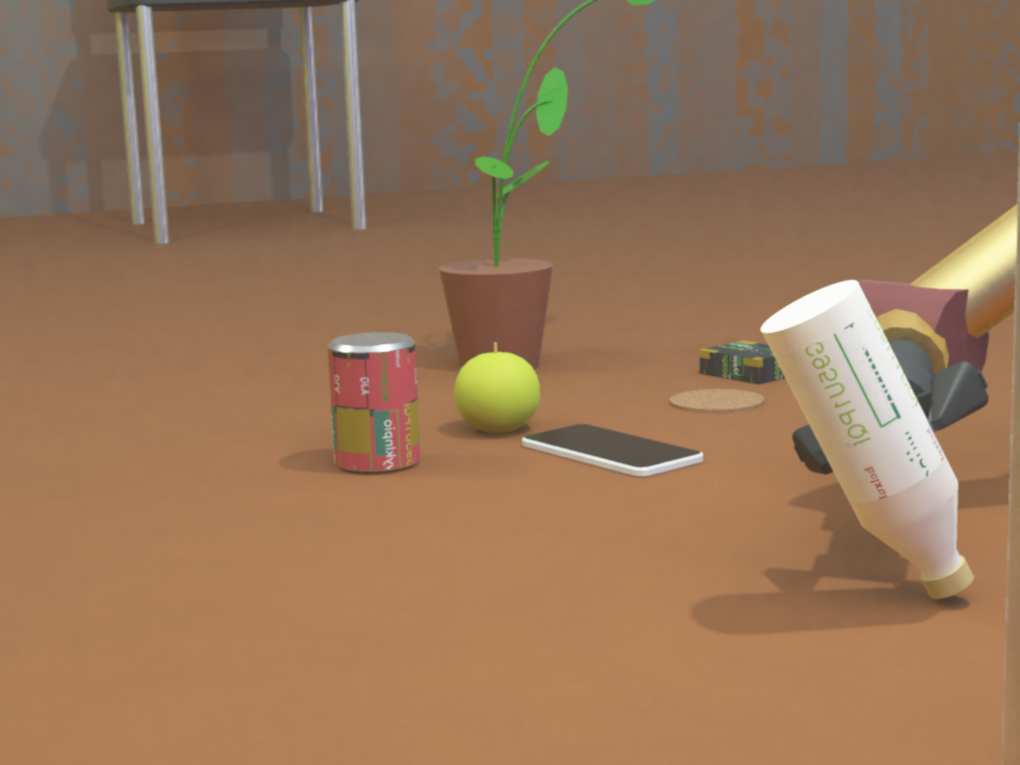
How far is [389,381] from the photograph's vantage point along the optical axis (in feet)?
4.541

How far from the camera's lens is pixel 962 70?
4.414 meters

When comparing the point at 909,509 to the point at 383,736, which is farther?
the point at 909,509

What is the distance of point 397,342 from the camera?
1393 mm

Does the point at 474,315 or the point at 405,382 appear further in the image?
the point at 474,315

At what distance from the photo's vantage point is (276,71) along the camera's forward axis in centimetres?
382.8

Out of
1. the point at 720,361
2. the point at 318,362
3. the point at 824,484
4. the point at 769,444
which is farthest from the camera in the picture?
the point at 318,362

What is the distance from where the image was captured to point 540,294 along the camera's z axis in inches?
70.32

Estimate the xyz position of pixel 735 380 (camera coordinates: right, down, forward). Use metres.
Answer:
(0.234, -0.002, 1.724)

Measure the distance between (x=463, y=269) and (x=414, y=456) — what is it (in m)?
0.424

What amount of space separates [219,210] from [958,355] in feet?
8.821

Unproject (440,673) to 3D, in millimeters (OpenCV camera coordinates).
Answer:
(-40, 168, 958)

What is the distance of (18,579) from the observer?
3.793 feet

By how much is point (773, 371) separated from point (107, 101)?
2405 millimetres

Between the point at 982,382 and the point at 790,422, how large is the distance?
1.590ft

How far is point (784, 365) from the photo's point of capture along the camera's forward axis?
3.302ft

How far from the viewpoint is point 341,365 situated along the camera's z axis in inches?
54.57
